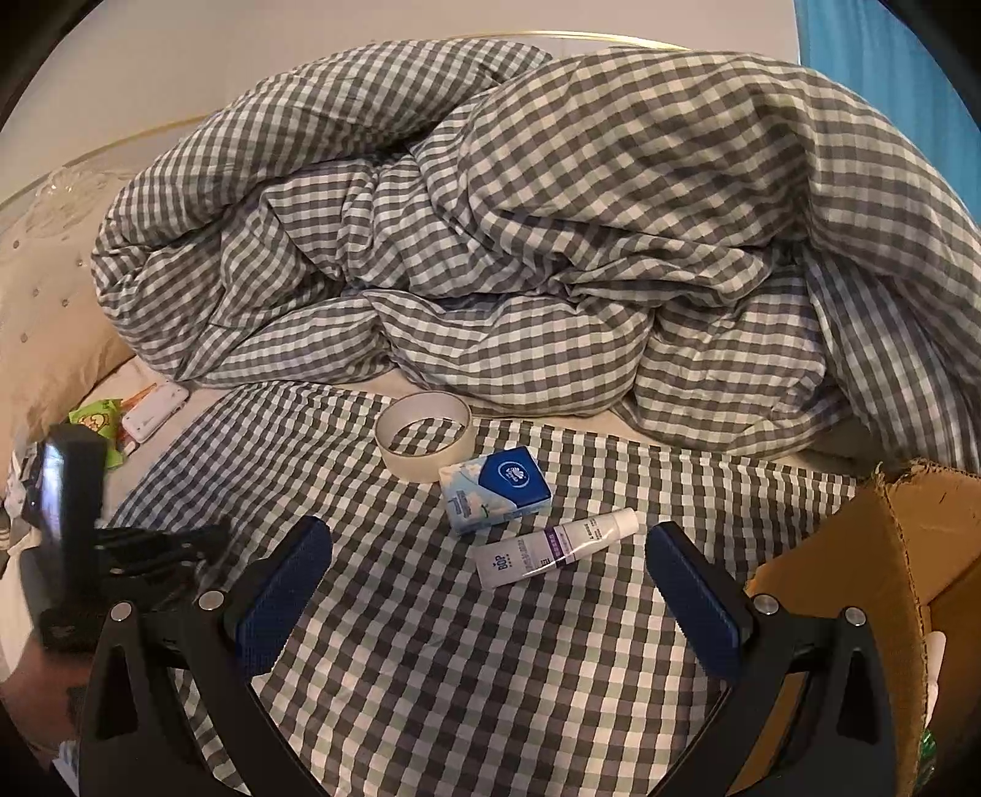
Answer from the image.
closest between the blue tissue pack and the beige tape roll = The blue tissue pack
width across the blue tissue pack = 0.07 metres
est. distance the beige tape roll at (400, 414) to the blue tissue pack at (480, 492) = 0.12 metres
